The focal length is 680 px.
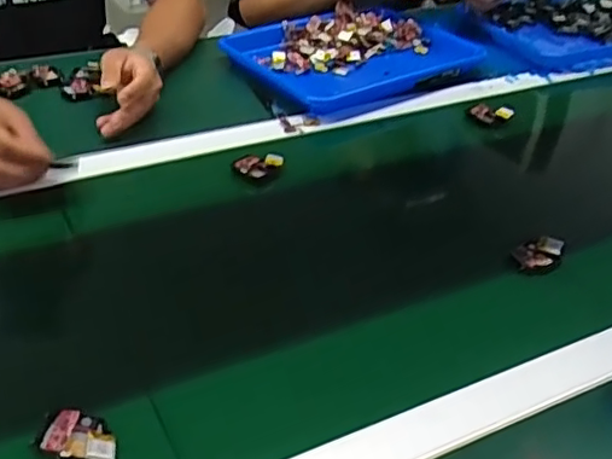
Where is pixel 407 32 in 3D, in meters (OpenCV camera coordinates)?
(0.154, -0.301, 1.057)

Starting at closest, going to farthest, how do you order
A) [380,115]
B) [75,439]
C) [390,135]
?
[75,439], [380,115], [390,135]

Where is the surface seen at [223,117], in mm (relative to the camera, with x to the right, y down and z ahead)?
(-112, -152, 929)

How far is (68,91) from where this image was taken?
0.849 meters

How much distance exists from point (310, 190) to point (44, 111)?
2.255 feet

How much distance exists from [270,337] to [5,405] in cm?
55.6

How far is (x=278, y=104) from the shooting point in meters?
0.870

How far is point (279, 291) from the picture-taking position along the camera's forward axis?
1481 mm

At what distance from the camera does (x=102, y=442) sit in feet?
1.473

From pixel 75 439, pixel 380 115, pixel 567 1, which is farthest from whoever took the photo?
pixel 567 1

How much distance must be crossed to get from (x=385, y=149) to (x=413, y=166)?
0.070m

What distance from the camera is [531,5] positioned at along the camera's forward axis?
120.0cm

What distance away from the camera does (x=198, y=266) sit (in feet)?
4.743

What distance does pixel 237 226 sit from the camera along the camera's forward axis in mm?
1448

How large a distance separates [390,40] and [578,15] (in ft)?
1.239

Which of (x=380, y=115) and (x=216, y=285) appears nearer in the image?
(x=380, y=115)

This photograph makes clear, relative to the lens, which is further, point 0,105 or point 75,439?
point 0,105

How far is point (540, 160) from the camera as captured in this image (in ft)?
8.552

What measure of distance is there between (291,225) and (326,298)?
18.0 cm

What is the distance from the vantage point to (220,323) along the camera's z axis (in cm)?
149.6

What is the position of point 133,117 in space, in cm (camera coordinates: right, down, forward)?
(-19.7, -12.7, 77.2)

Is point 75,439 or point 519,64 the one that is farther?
point 519,64

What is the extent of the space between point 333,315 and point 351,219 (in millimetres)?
213
